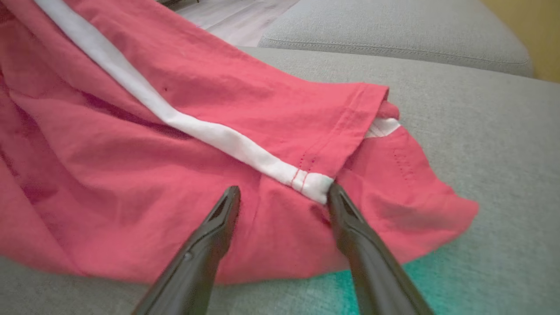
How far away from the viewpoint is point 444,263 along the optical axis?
9.9cm

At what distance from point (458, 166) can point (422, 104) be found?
0.239 ft

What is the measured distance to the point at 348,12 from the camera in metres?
0.486

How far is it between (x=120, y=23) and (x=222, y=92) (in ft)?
0.247

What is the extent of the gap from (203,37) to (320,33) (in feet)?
1.244

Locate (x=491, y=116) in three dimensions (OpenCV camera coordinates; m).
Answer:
(0.175, -0.049, 0.171)

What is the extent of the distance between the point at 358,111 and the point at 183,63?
112 mm

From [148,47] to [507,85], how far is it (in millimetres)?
328

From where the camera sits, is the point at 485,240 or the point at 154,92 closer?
the point at 485,240

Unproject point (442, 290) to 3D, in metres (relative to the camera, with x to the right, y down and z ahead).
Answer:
(0.072, 0.051, 0.093)

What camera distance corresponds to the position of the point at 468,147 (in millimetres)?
145

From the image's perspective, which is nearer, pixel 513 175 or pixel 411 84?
pixel 513 175

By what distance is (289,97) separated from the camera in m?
0.142

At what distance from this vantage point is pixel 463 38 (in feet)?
1.256

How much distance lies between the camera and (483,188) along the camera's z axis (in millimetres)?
123

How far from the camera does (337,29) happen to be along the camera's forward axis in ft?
1.446

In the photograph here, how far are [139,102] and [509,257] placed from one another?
211 mm

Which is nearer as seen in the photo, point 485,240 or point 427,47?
point 485,240

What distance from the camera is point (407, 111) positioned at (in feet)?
0.579

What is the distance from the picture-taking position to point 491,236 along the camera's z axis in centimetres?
10.5

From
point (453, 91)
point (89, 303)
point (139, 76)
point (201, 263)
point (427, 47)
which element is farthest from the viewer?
point (427, 47)

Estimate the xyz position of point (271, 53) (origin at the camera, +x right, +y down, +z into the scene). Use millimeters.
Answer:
(-13, -172, 304)

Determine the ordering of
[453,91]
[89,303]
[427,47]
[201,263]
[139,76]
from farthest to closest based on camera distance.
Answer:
1. [427,47]
2. [453,91]
3. [139,76]
4. [89,303]
5. [201,263]
